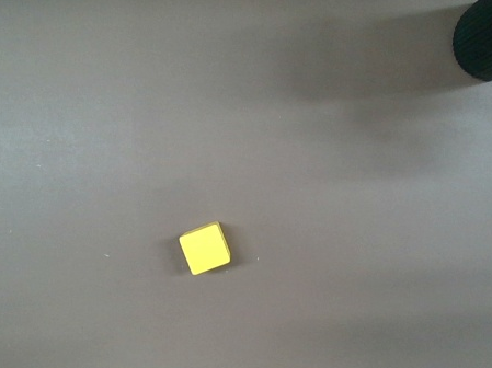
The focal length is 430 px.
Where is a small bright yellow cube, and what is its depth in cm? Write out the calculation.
Position in the image: (205, 246)
Edges: (197, 228), (212, 268)
Apparent size = √((212 - 197)² + (268 - 228)²) = 43 px
True size ≈ 5.1 cm
Depth = focal length · true size / apparent size = 430 · 5.1 / 43 = 51.0 cm
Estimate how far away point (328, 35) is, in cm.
51.6
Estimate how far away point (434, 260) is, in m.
0.554
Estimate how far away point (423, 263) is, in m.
0.555
